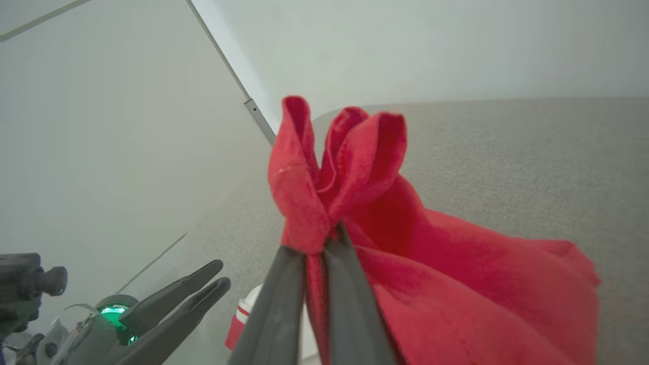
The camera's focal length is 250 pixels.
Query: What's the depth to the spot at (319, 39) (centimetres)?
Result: 70.5
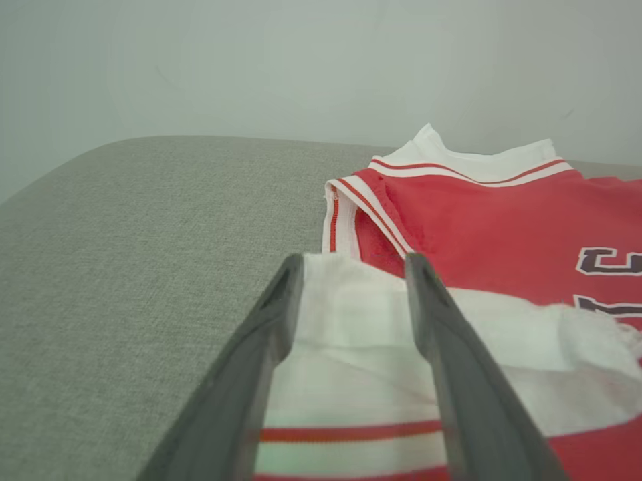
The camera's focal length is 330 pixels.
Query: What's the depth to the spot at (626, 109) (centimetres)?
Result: 41.3
